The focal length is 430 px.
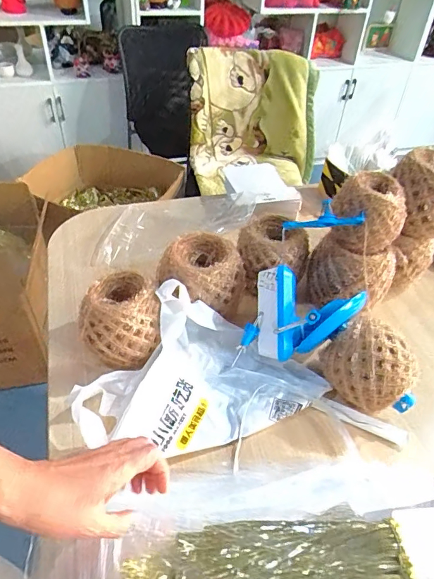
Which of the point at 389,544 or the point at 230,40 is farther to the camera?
the point at 230,40

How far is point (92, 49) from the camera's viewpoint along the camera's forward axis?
2251mm

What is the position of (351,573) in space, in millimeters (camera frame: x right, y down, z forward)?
(115, 243, 368)

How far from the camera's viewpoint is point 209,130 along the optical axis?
1.838 meters

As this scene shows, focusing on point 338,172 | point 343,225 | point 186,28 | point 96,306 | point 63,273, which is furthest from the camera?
point 186,28

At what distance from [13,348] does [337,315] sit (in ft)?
3.665

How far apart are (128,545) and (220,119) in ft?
5.695

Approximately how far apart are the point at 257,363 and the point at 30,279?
927 millimetres

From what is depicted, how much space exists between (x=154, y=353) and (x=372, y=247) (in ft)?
1.355

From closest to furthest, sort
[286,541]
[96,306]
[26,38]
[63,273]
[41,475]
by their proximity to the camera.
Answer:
[41,475] → [286,541] → [96,306] → [63,273] → [26,38]

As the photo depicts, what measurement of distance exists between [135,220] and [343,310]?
1.918 ft

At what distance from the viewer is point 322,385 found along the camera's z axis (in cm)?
69.9

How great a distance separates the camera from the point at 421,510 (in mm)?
414

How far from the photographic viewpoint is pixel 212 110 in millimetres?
1818

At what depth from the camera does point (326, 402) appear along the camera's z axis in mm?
694

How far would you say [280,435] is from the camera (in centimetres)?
65.9

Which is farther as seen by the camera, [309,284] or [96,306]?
[309,284]

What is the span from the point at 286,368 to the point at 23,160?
196.6 centimetres

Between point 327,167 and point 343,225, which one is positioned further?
point 327,167

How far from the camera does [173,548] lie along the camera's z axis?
42.1cm

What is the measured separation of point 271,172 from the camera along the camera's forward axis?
110.3 cm

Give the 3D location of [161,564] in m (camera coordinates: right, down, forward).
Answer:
(-0.054, 0.263, 0.410)

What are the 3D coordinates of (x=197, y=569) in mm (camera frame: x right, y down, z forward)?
(-18, 263, 403)
